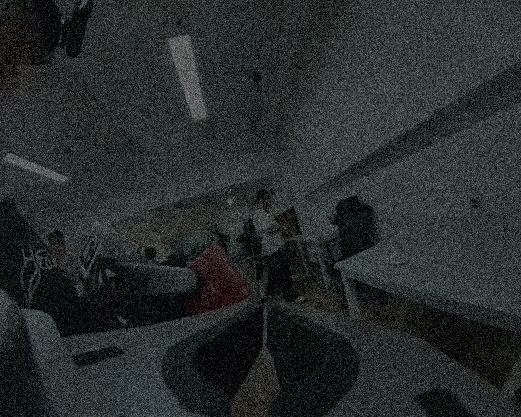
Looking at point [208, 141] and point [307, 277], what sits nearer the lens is point [307, 277].
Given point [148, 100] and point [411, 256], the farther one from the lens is point [148, 100].
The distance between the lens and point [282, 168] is 3.1 m.
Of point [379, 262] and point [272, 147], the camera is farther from point [272, 147].
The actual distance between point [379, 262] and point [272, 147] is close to 3.0 m.
